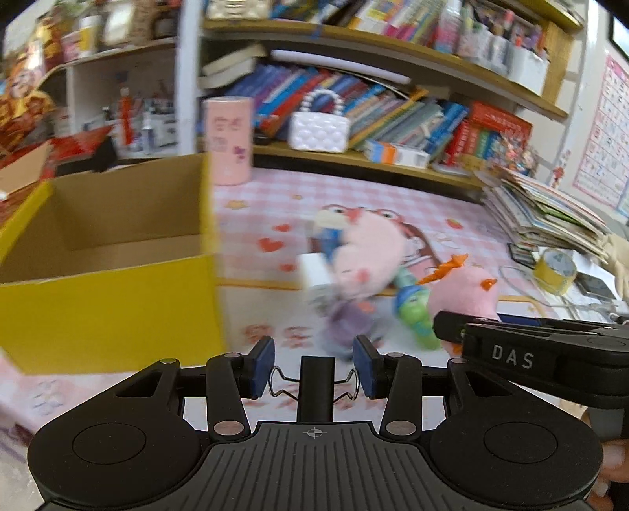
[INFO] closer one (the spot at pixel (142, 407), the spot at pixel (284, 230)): spot at pixel (142, 407)
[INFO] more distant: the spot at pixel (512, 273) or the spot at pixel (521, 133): spot at pixel (521, 133)
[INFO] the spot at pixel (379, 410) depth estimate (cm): 22.7
